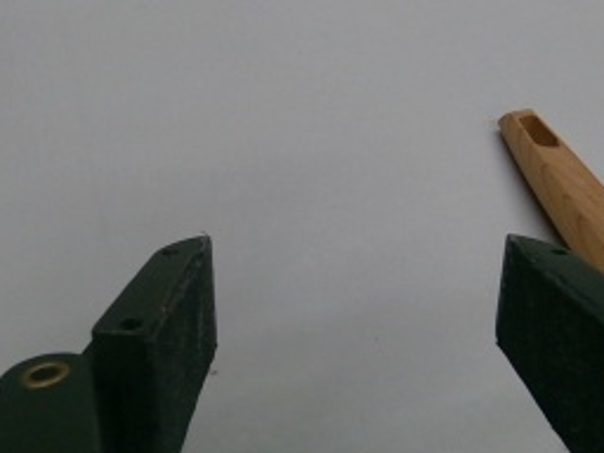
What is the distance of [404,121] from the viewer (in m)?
0.21

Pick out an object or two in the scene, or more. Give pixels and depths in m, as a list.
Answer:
- handle (588, 213): 0.162 m

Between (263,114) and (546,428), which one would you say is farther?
(263,114)

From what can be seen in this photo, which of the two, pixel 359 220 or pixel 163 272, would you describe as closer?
pixel 163 272

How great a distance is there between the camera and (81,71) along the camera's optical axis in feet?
0.70

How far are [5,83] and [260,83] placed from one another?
0.335 ft

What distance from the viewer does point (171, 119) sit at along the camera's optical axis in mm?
202

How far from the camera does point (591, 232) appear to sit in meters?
0.16

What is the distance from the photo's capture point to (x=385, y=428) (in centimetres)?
13.6

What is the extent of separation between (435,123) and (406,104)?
1.5 centimetres

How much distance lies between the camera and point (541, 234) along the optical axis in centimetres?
18.2

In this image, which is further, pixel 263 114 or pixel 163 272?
pixel 263 114

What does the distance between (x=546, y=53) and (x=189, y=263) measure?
9.45 inches

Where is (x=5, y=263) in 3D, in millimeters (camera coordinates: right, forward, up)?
(-91, 156, -11)

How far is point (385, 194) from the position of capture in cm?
18.8

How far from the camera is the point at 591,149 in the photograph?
0.21 metres

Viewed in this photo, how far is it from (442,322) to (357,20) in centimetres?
16.7

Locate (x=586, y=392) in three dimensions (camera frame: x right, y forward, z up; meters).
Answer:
(0.042, 0.074, -0.024)
